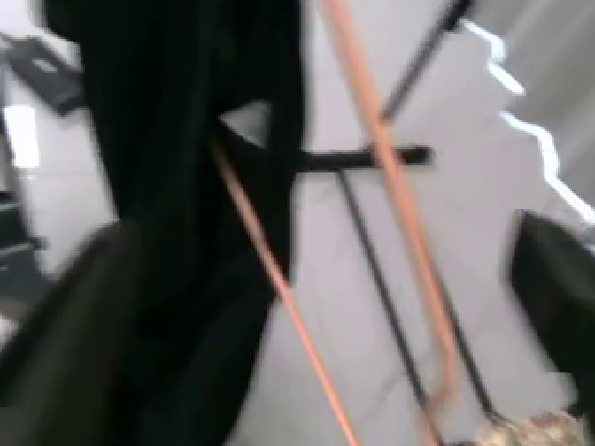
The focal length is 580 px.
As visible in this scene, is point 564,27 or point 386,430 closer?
point 386,430

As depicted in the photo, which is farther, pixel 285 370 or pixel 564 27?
pixel 564 27

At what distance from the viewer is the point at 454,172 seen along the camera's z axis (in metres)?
1.54

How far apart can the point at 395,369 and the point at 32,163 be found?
2.963 feet

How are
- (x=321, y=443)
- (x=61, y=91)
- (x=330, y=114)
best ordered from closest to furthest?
1. (x=321, y=443)
2. (x=61, y=91)
3. (x=330, y=114)

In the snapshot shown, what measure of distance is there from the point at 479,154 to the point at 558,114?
264 millimetres

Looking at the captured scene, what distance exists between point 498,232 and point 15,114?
119.6 centimetres

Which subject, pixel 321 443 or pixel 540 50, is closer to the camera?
pixel 321 443

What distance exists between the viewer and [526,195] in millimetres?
1560

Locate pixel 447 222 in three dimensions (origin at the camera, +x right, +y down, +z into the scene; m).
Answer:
(0.375, -0.001, 1.452)

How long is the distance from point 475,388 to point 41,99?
116.8cm

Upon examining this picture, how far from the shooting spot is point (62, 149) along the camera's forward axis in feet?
4.15

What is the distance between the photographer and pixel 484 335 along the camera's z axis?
1.32m

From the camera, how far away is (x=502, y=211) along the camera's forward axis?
59.53 inches

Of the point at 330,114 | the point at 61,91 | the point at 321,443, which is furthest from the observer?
the point at 330,114

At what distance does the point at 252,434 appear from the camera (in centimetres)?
107.5

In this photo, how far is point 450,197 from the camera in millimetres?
1494

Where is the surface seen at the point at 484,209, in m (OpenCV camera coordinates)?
(0.484, -0.033, 1.501)

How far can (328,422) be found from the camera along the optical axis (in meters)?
1.12

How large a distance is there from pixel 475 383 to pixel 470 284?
0.24m

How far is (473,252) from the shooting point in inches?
56.12

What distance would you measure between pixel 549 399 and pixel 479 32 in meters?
1.13

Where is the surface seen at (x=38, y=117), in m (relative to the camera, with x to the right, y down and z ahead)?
(-0.589, -0.239, 1.288)
